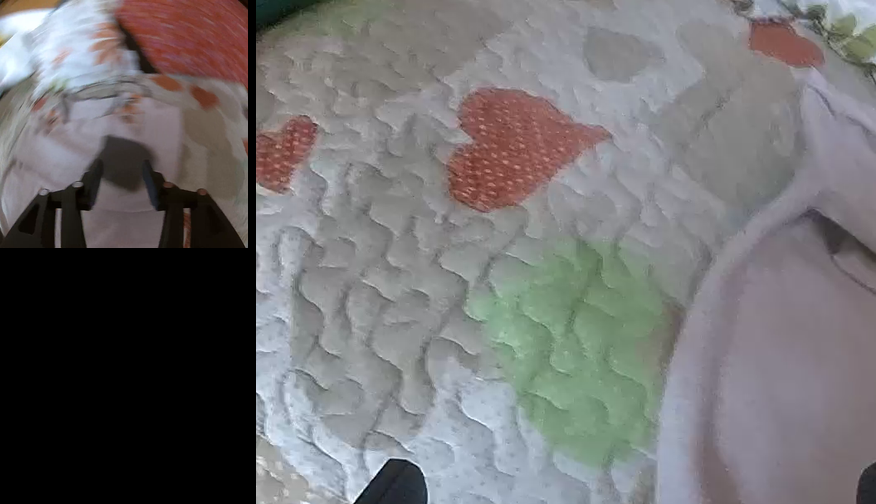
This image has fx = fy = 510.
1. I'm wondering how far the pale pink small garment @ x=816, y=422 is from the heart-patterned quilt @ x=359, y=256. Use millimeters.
225 mm
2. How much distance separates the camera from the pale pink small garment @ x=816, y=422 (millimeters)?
213 mm
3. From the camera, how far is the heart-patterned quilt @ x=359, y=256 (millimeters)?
214 mm
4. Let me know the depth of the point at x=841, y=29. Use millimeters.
436 mm
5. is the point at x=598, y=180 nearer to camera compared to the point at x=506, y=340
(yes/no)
no
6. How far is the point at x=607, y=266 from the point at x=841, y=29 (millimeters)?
406 mm
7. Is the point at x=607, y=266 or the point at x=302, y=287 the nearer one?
the point at x=302, y=287
